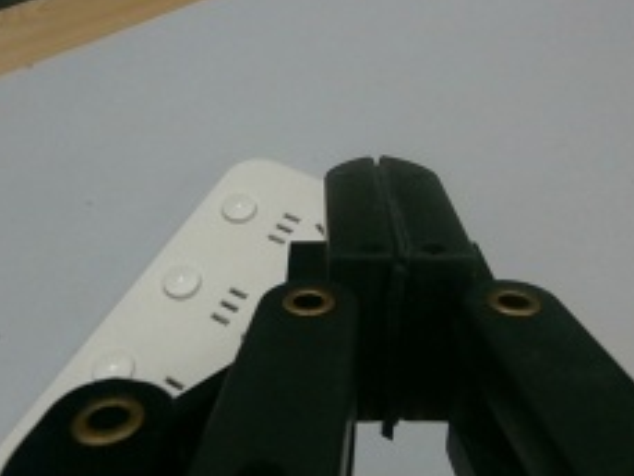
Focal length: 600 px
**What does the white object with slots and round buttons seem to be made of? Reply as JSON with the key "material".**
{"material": "plastic"}

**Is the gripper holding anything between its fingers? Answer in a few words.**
No, nothing visible between them.

**Distance of point (366, 73) relative to point (137, 156)? In inches, please. Format: JSON**
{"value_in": 5.7}

**Length of the straight line joining point (120, 51) and the power strip located at (197, 283)? In inches, please. Format: JSON**
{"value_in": 8.1}

**What's the camera depth reading for the power strip located at (197, 283)? In inches, please. Format: JSON**
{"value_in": 9.5}

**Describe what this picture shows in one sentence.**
A dark robot gripper with its jaws together is seen above a white power strip with round buttons and slots, lying on a plain pale grey surface.

